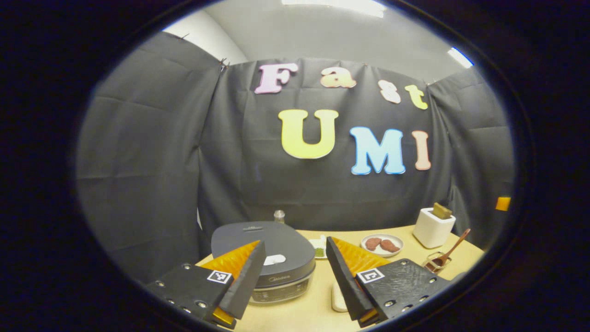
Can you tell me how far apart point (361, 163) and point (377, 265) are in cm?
79.4

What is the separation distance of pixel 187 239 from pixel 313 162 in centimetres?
97.8

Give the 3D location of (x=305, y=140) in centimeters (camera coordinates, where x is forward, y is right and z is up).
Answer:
(83.5, 5.8, 17.3)

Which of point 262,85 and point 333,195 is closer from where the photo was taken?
point 333,195

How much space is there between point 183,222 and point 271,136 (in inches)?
32.87

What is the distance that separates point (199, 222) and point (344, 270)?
111.2 centimetres

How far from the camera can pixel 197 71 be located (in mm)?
713

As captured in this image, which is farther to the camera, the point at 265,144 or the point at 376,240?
the point at 265,144

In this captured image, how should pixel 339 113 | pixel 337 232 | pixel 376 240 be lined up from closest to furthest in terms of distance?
pixel 376 240
pixel 337 232
pixel 339 113

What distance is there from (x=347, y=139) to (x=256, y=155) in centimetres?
54.9

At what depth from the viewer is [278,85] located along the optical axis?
2.965 ft

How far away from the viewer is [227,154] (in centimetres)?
85.7

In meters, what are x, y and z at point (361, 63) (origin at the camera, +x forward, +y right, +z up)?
(0.861, 0.560, 0.995)

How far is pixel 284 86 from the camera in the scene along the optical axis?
0.90 meters

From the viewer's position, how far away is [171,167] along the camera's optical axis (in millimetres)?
637

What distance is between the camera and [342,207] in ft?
2.61

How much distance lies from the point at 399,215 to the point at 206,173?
52.21 inches

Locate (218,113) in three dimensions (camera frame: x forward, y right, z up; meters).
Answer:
(0.890, -0.553, 0.437)

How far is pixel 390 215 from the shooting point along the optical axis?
2.479ft

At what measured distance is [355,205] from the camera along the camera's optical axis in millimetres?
786

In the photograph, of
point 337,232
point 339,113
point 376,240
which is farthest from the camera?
point 339,113

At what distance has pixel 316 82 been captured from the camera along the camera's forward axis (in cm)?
88.4

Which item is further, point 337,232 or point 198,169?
point 198,169
